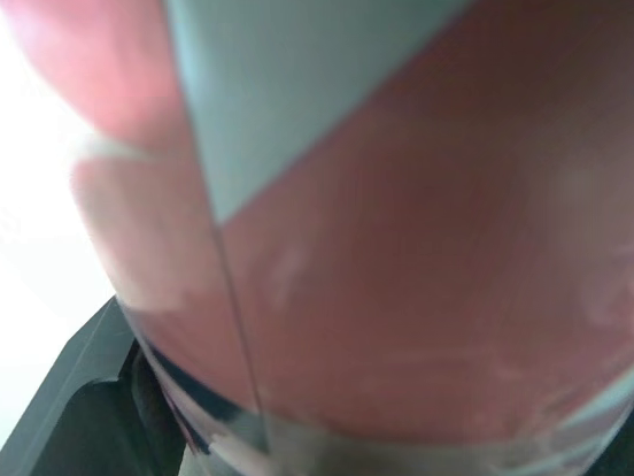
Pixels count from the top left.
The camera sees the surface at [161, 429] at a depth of 7 cm.
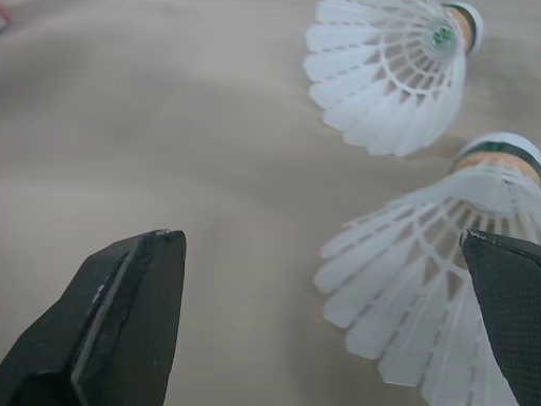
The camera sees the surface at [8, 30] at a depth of 35 cm.
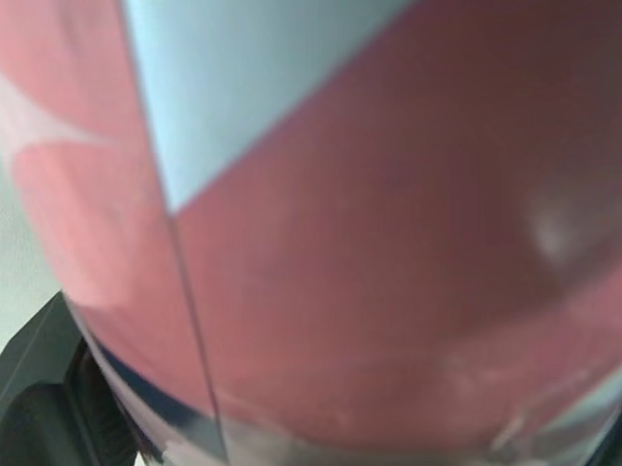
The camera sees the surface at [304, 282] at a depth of 5 cm.
